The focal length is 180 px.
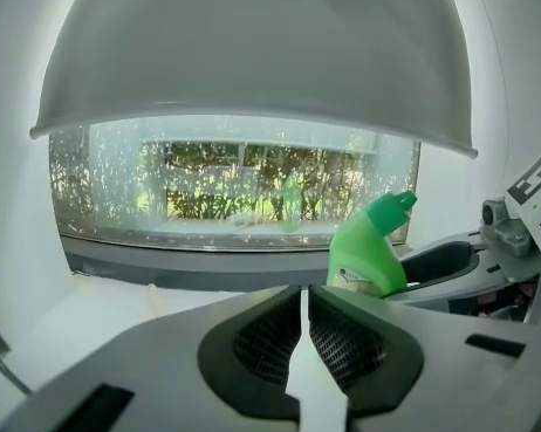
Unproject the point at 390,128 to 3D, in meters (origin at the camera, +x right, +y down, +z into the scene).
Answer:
(0.161, -0.121, 0.188)

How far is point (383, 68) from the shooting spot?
16.3 centimetres

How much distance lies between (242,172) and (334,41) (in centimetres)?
33.3

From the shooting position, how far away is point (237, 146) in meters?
0.416

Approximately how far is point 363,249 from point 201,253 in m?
0.384

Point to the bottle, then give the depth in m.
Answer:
(369, 248), 0.123 m

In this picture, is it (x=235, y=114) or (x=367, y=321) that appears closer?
(x=367, y=321)

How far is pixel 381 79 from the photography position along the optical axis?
0.168 m

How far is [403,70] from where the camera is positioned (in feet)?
0.530

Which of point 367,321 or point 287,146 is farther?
point 287,146

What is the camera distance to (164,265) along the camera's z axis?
373 millimetres

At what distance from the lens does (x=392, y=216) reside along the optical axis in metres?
0.115

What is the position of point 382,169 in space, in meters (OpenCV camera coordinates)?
(0.309, -0.130, 0.418)

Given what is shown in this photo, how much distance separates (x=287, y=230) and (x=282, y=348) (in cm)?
38.3

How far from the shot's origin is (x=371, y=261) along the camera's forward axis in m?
0.123

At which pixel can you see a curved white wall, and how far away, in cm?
[248,43], 15.8 cm

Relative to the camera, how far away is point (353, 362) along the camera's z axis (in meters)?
0.065

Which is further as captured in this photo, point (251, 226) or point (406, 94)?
point (251, 226)

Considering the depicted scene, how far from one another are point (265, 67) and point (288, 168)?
274 mm
